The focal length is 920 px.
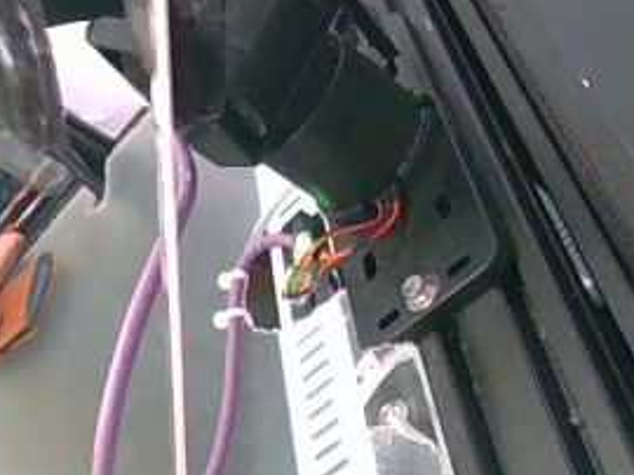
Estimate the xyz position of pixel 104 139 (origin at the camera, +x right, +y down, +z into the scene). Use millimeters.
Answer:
(-180, -82, 772)

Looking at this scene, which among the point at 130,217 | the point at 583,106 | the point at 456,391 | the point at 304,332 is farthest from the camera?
the point at 130,217

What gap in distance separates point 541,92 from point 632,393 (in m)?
0.152

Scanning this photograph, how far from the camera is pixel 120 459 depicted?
0.501 metres

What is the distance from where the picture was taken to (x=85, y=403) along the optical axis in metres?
0.571

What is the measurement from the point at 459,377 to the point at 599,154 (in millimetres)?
96

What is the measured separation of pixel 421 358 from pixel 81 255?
41.0cm

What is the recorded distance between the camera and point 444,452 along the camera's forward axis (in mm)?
329

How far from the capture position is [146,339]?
55.4 centimetres

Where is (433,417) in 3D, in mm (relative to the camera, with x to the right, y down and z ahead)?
(41, 66, 340)

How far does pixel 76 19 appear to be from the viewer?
188 millimetres

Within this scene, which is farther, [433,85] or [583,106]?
[433,85]

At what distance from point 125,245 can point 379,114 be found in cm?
30.5

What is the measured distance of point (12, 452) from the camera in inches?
24.59

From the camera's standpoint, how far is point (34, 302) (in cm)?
70.9

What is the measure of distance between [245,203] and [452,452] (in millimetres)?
252

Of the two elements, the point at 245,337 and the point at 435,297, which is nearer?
the point at 435,297

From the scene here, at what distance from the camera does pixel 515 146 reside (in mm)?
406

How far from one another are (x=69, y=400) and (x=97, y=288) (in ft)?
0.306

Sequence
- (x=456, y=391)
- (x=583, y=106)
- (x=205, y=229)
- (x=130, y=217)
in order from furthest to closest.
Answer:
(x=130, y=217)
(x=205, y=229)
(x=583, y=106)
(x=456, y=391)

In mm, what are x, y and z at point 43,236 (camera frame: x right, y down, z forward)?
(-244, -2, 802)

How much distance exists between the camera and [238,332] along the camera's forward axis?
1.517ft

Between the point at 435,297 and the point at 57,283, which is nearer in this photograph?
the point at 435,297
